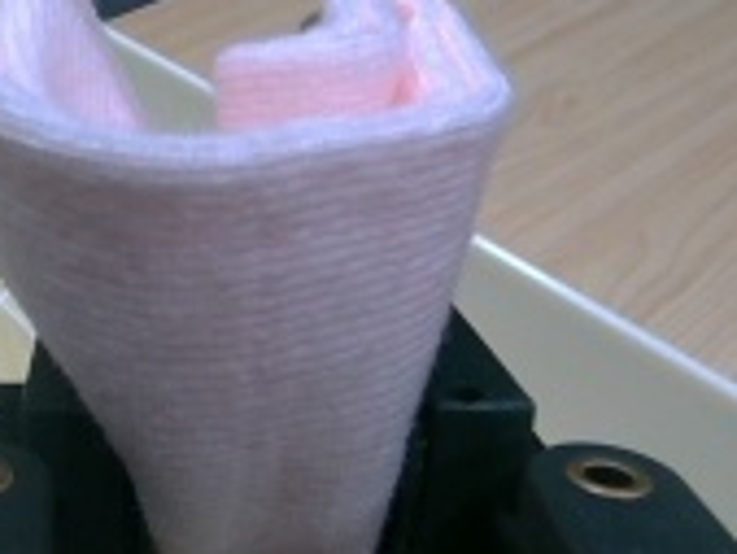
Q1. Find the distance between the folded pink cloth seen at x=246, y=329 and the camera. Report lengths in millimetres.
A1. 67 mm.

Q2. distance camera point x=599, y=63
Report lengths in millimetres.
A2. 431 mm.

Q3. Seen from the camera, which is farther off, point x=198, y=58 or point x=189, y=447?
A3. Point x=198, y=58.

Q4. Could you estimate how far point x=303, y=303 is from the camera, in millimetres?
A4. 67 mm.

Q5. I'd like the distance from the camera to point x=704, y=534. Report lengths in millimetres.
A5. 76 mm.

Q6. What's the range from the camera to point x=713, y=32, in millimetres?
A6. 461 mm.

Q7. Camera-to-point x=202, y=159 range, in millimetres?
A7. 60 mm.

